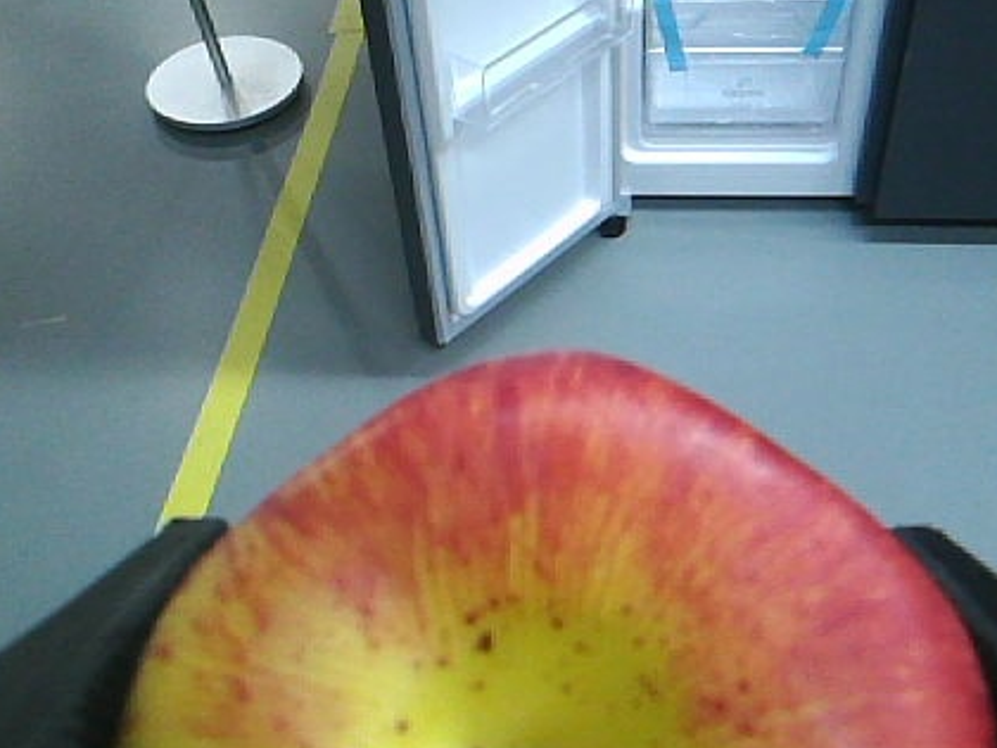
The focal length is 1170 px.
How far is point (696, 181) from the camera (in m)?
1.80
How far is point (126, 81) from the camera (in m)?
2.17
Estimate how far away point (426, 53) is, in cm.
124.9
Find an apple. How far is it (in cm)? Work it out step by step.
Pixel: (559, 654)
Endpoints: (153, 636), (967, 636)
Size in the image = 967 - 153 = 814 px
True size: about 6.3 cm
Distance = focal length * true size / size in the image = 1170 * 6.3 / 814 = 9.1 cm
